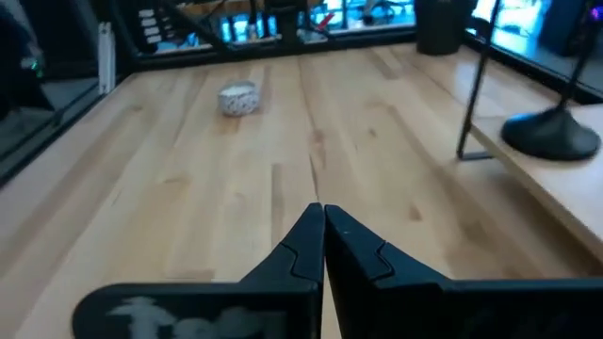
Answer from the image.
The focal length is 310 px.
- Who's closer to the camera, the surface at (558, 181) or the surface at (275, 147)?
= surface at (558, 181)
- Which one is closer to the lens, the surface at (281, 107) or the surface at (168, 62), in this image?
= surface at (281, 107)
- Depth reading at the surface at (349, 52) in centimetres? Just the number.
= 66.4
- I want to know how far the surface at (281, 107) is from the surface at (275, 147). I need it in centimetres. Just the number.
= 11.0
